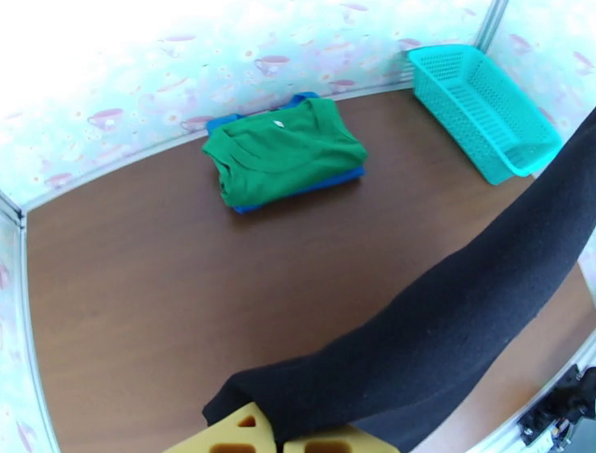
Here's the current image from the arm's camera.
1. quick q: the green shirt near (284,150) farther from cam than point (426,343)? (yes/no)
yes
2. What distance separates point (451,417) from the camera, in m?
0.417 meters
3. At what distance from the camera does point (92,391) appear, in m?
0.406 meters
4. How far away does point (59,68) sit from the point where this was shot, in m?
0.376 meters
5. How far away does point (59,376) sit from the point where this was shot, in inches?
16.1 inches
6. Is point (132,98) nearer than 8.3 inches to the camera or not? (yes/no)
no
